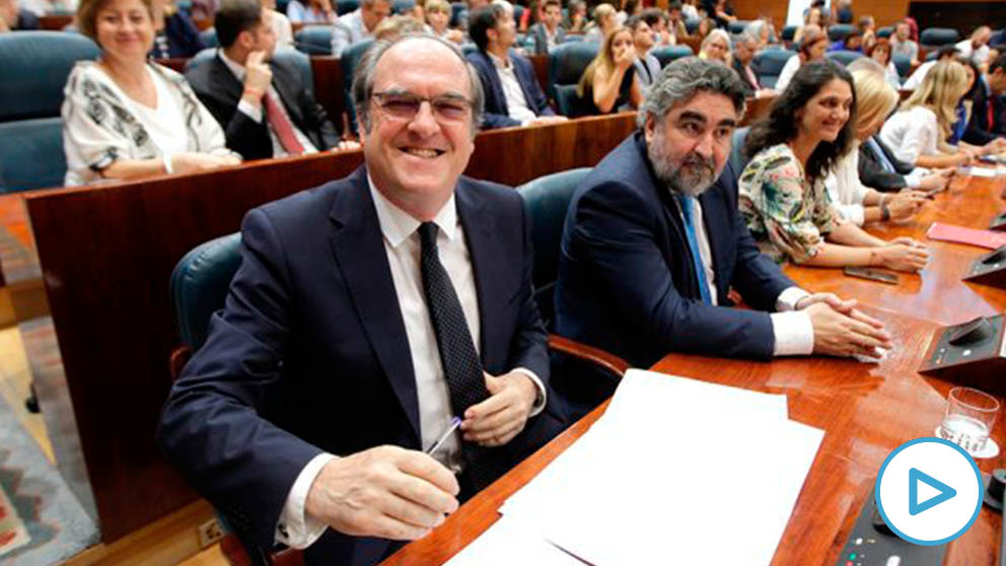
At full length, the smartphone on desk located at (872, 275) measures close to 0.4 feet.
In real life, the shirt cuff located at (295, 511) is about 0.4 feet long.
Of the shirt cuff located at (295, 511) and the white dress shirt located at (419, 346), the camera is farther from the white dress shirt.
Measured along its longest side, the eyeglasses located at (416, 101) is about 0.5 feet.
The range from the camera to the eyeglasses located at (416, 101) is 4.2 feet.
